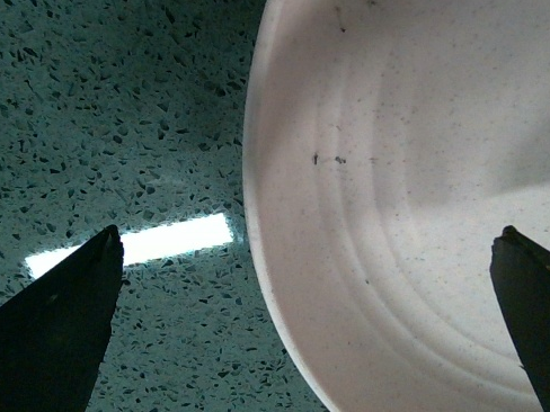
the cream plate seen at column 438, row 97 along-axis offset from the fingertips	2.6 centimeters
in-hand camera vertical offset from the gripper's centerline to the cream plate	2.4 centimeters up
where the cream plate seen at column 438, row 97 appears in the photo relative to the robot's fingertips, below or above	above
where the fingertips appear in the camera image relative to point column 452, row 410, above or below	above
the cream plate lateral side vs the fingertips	right
